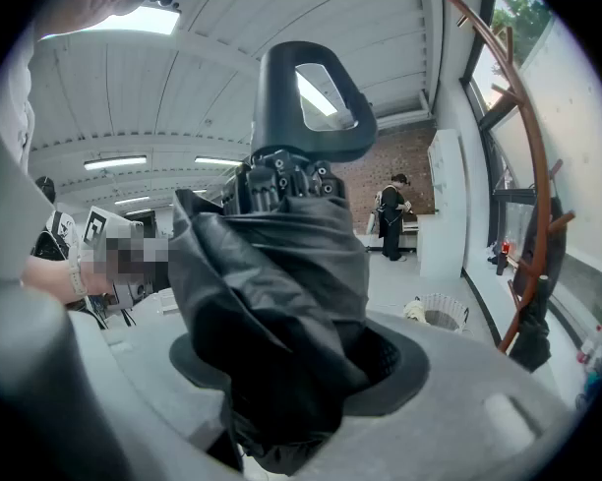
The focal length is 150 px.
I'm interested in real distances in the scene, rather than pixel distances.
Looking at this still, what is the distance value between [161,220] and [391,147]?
6151mm

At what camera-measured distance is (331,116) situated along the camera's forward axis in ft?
7.741

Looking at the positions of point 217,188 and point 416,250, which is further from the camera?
point 217,188

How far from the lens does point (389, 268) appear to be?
220.6 centimetres

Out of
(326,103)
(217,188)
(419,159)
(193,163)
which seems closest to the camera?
(326,103)

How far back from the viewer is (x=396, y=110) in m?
2.032

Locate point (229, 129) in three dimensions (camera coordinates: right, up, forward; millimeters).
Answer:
(-1326, 2070, 2206)

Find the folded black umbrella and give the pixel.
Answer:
(275, 280)

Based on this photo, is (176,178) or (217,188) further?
(217,188)

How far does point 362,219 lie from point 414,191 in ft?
3.933

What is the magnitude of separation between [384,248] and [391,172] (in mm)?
1481

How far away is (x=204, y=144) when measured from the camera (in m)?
2.251

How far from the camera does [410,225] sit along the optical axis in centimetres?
221.6

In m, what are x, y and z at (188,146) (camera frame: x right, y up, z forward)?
(-2.158, 1.800, 2.126)

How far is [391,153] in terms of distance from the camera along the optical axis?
2382 millimetres

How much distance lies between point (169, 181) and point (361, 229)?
16.764 ft

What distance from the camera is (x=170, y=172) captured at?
282.5cm

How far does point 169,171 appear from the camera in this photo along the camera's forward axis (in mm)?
2781
